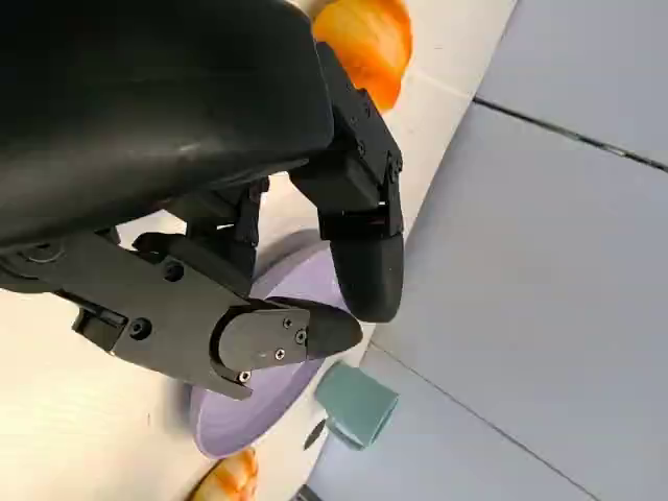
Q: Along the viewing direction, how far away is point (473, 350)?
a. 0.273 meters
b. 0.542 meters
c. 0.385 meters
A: b
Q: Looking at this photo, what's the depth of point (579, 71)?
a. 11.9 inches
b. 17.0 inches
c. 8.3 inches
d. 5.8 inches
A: b
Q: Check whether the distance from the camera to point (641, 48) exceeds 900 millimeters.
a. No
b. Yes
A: a
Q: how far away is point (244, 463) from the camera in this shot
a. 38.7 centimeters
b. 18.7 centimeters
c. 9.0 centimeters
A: a
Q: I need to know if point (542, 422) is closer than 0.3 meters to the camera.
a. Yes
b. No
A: b
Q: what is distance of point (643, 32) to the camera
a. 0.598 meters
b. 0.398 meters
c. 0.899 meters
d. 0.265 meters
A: b
